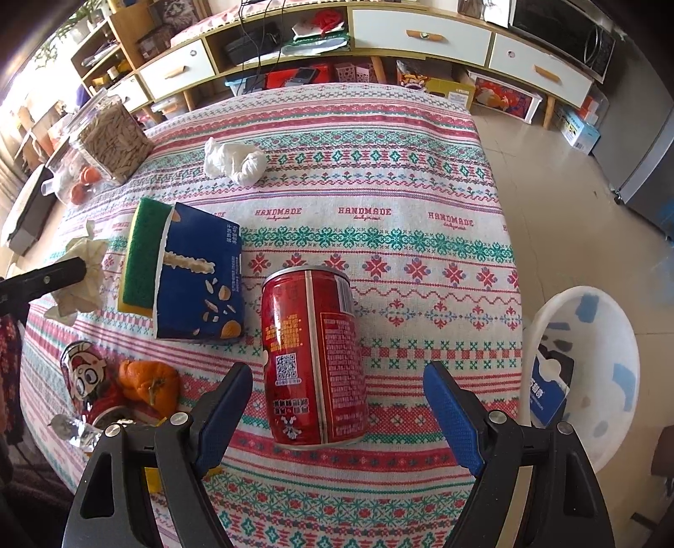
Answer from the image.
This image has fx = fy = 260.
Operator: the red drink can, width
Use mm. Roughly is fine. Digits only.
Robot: 43
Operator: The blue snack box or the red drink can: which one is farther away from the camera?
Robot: blue snack box
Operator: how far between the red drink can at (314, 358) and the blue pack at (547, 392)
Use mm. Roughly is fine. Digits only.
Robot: 270
